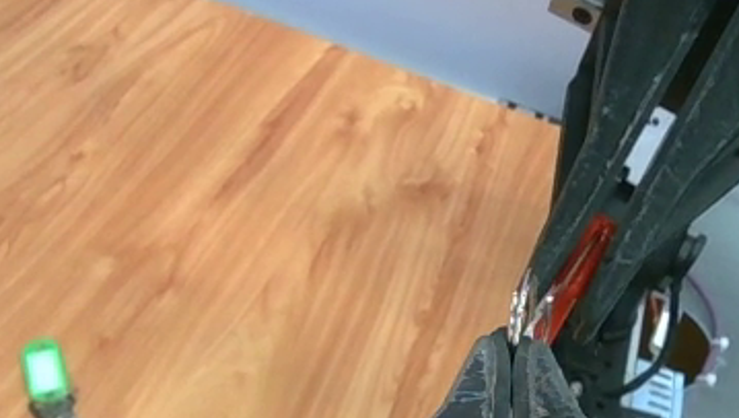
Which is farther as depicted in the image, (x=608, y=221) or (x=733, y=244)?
(x=733, y=244)

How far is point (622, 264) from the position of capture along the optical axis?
19.0 cm

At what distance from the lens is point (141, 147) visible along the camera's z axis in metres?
0.753

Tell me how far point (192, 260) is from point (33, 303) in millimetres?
107

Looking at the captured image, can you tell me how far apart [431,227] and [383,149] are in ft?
0.333

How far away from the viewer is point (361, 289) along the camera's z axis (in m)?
0.678

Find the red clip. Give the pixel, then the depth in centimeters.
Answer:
[573,279], 19.3 centimeters

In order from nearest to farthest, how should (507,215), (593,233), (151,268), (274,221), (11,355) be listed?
1. (593,233)
2. (11,355)
3. (151,268)
4. (274,221)
5. (507,215)

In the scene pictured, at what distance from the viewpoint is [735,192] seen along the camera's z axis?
83.9 cm

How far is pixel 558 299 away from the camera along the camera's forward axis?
19.4cm

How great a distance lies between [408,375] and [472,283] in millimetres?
109

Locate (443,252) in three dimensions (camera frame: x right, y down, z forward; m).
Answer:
(0.061, 0.035, 0.720)

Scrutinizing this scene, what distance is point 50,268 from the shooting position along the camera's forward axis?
0.649 metres

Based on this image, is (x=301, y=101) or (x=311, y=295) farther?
(x=301, y=101)

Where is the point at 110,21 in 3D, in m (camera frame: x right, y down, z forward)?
(-0.230, -0.169, 0.865)

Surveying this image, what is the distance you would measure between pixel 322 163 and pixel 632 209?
593mm

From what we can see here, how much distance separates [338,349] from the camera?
2.086 feet

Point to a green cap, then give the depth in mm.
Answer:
[48, 371], 582 mm

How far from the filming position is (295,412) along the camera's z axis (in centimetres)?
59.2
